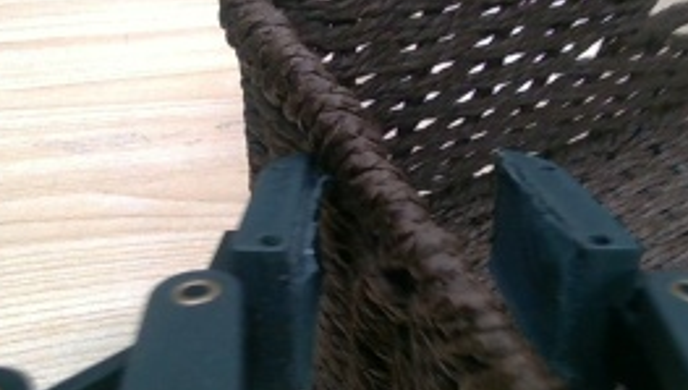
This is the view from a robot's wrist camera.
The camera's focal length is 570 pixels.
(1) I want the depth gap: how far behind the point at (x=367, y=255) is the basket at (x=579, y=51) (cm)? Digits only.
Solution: 11.6
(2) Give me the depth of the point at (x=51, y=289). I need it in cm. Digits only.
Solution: 20.4
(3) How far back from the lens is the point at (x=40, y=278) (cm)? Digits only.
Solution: 20.7
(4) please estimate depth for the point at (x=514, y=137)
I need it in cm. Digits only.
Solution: 22.4
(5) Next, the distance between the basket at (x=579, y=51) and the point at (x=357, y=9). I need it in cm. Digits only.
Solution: 9.9
